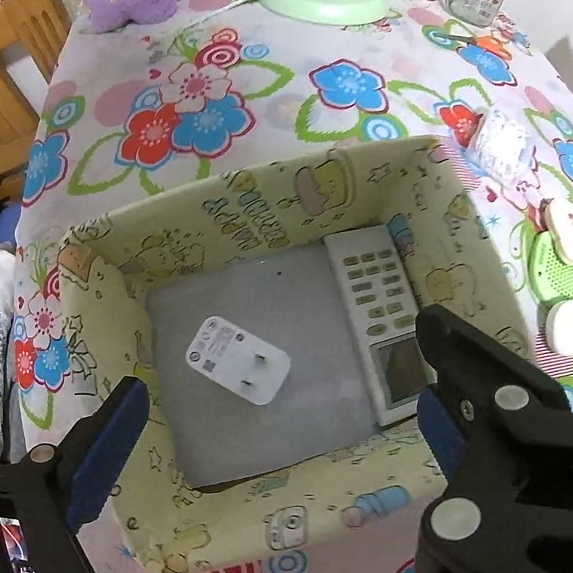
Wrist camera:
1. Starting above the remote control, does the gripper need to move right in the image to reach the white charger?
No.
2. To tow the remote control closer to the centre of the photo, which side of it should the rope be tied to, left or right?
Left.
